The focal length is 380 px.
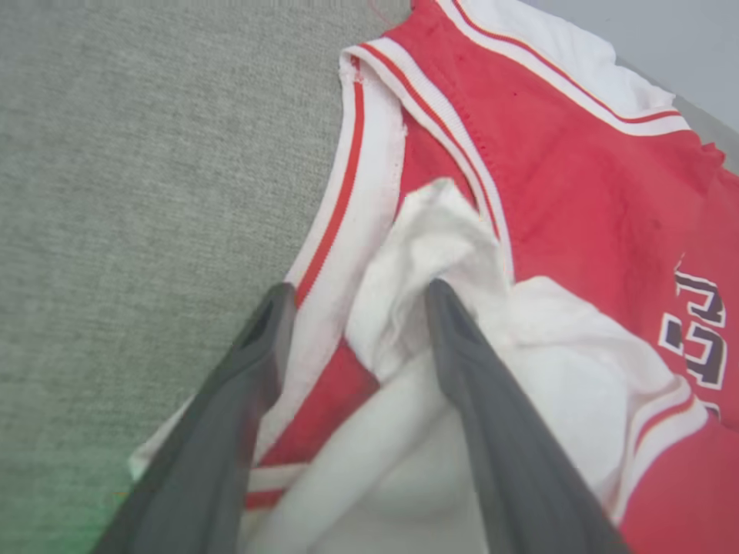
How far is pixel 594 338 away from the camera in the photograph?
0.113 meters

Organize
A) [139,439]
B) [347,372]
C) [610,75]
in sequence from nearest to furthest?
1. [139,439]
2. [347,372]
3. [610,75]

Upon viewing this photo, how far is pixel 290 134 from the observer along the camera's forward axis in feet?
0.419

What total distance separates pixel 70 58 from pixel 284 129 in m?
0.066

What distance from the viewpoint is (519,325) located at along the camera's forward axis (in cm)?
10.9

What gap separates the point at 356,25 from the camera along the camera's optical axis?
162 mm

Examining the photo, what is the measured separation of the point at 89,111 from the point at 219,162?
0.038 metres

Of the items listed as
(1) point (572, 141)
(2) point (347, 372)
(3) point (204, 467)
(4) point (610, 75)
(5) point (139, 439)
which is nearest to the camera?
(3) point (204, 467)

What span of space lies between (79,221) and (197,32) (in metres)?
0.082

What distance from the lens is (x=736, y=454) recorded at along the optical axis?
0.465 ft

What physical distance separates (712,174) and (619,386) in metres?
0.184

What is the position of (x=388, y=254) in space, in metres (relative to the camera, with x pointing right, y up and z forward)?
(0.005, 0.006, 0.105)

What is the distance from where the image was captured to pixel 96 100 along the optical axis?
0.108 meters

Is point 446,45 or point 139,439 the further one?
point 446,45

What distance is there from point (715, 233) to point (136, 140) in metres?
0.281

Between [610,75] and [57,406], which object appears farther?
[610,75]

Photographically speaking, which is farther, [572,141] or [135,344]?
[572,141]

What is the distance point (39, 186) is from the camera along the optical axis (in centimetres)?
9.4

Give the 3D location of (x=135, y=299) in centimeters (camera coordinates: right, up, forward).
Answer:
(-5.7, -0.5, 9.3)

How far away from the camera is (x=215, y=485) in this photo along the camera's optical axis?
0.063 m

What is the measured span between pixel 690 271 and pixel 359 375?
18.0 centimetres

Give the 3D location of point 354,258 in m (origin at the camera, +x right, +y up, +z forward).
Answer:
(-0.005, 0.006, 0.117)

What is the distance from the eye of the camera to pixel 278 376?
0.281ft
